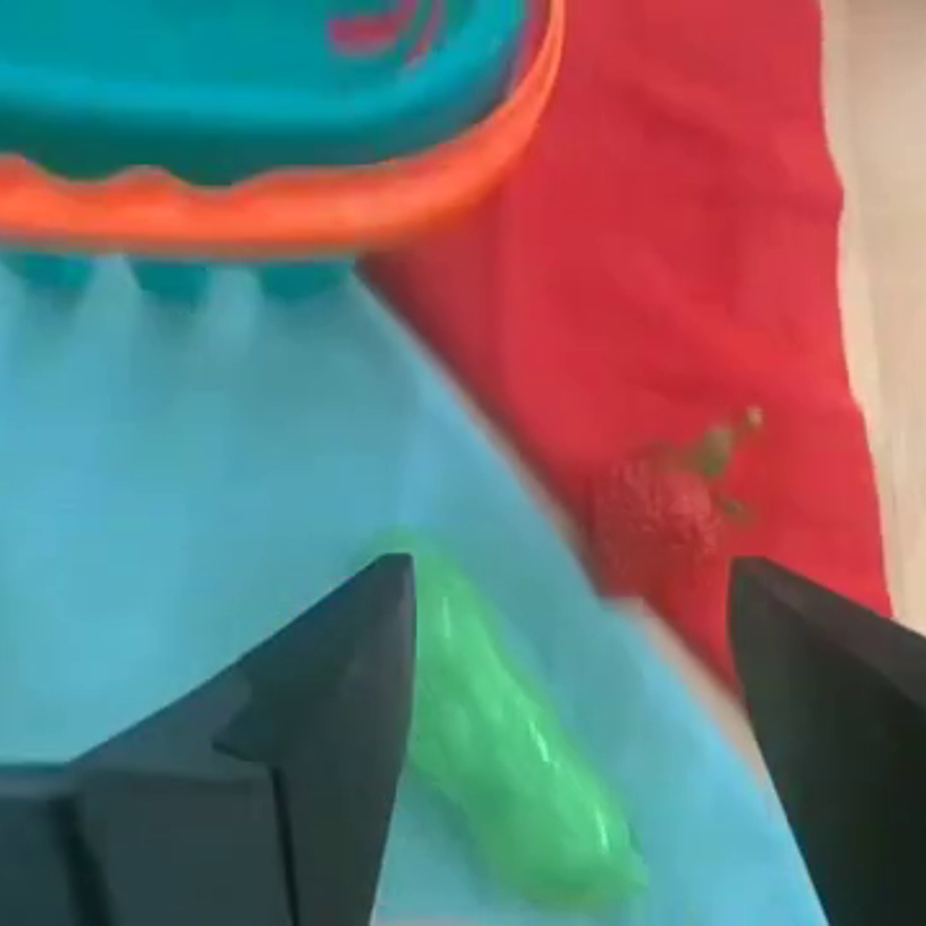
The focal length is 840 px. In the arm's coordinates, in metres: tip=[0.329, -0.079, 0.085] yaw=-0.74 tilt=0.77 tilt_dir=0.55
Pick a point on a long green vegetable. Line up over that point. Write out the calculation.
Long green vegetable: pixel (505, 747)
Going straight down, the gripper lands at: (437, 669)
Error right in the picture ≈ 0.014 m
Error up in the picture ≈ -0.016 m
Picture right, in the arm's axes = (cos(yaw), sin(yaw)) = (cos(-0.74), sin(-0.74)) = (0.738, -0.674)
Picture up, in the arm's axes = (-sin(yaw), cos(yaw)) = (0.674, 0.738)
Move = error right × picture right + error up × picture up = 0.014 × (0.738, -0.674) + (-0.016) × (0.674, 0.738) = (0.000, -0.021) m
New position = tip + move = (0.329, -0.079) + (0.000, -0.021) = (0.329, -0.100) m
Length of the move = √(0.000² + (-0.021)²) = 0.021 m
Lined up to begin with (within 0.02 m)? 0.021 ≥ 0.02, so no
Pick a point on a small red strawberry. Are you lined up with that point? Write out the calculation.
Small red strawberry: pixel (670, 515)
Going straight down, the gripper lands at: (437, 669)
Error right in the picture ≈ 0.051 m
Error up in the picture ≈ 0.034 m
Picture right, in the arm's axes = (cos(yaw), sin(yaw)) = (cos(-0.74), sin(-0.74)) = (0.738, -0.674)
Picture up, in the arm's axes = (-sin(yaw), cos(yaw)) = (0.674, 0.738)
Move = error right × picture right + error up × picture up = 0.051 × (0.738, -0.674) + 0.034 × (0.674, 0.738) = (0.061, -0.009) m
New position = tip + move = (0.329, -0.079) + (0.061, -0.009) = (0.390, -0.088) m
Length of the move = √(0.061² + (-0.009)²) = 0.062 m
Lined up (within 0.02 m)? 0.062 ≥ 0.02, so no
